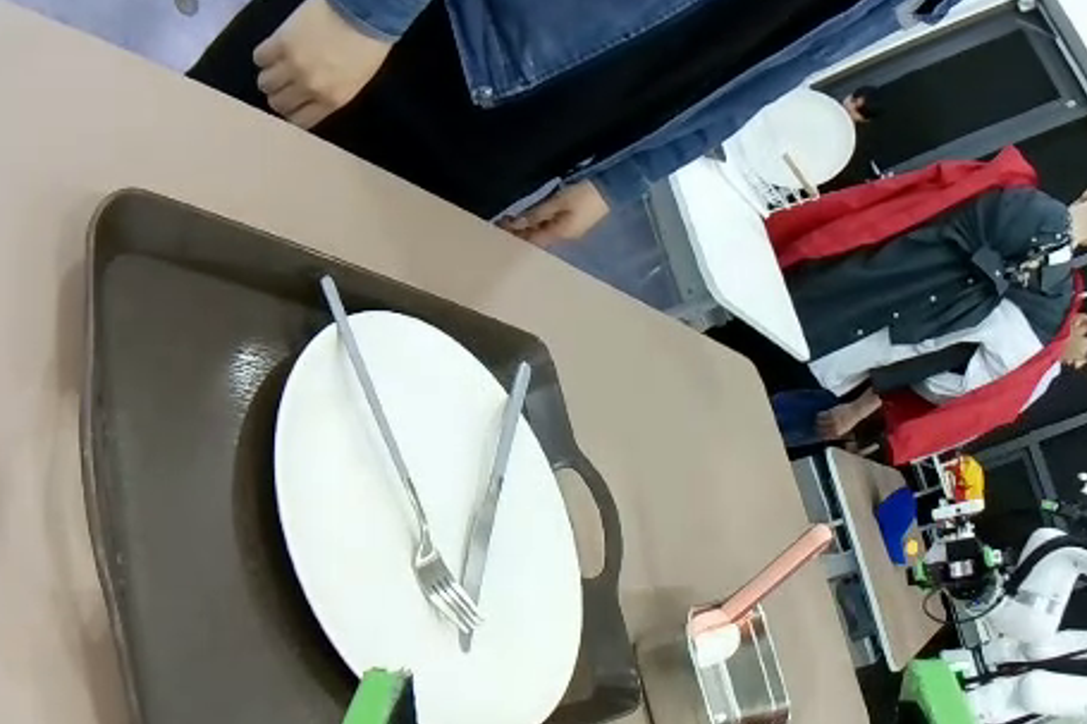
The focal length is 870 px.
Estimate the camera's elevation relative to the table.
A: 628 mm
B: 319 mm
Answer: B: 319 mm
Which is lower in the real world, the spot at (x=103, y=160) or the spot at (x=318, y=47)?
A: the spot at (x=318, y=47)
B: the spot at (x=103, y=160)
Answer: B: the spot at (x=103, y=160)
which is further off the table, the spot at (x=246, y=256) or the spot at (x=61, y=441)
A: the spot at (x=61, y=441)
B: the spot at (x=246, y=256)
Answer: B: the spot at (x=246, y=256)
